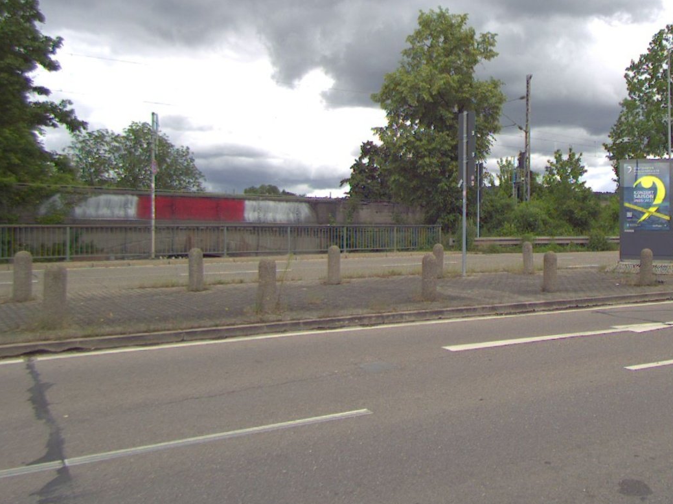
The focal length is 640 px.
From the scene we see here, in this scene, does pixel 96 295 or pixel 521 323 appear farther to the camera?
pixel 96 295

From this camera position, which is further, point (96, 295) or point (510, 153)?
point (510, 153)

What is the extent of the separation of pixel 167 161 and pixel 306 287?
42611 mm

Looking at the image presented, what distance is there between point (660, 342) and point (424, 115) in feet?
70.5

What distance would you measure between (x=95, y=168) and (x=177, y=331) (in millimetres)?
44904

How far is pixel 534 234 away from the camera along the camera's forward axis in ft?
92.1

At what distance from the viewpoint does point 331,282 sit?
1274 centimetres

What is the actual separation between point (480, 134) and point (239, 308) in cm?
2105

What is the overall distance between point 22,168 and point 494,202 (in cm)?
2682

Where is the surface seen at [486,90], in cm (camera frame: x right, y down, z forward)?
(628, -654, 2594)

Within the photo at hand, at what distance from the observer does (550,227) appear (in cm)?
3039

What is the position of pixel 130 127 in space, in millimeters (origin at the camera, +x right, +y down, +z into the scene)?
(-15891, -9402, 51922)

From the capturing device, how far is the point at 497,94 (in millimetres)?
27572

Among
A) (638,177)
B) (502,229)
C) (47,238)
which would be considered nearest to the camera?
(638,177)

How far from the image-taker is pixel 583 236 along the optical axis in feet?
97.3

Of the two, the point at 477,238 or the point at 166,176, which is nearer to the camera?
the point at 477,238

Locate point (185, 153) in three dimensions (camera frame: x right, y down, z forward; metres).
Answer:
(-11.97, -7.68, 53.06)

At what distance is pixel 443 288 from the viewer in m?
11.8

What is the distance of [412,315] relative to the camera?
9272 mm

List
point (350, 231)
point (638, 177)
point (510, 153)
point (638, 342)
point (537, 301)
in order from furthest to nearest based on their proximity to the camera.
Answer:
point (510, 153) → point (350, 231) → point (638, 177) → point (537, 301) → point (638, 342)

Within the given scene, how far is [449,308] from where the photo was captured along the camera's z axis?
31.4ft

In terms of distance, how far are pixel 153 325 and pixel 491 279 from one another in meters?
7.45

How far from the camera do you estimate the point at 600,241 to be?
29.7 meters
